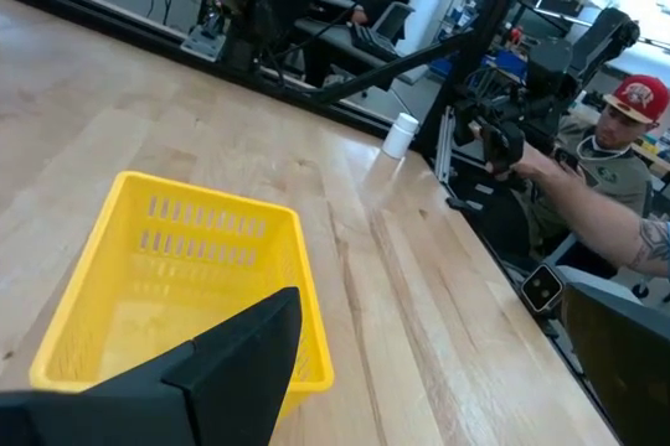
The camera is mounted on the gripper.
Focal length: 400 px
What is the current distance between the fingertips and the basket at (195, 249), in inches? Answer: 8.9 inches
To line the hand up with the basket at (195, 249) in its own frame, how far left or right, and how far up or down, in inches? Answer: 5.9 inches to the left and 2.2 inches down
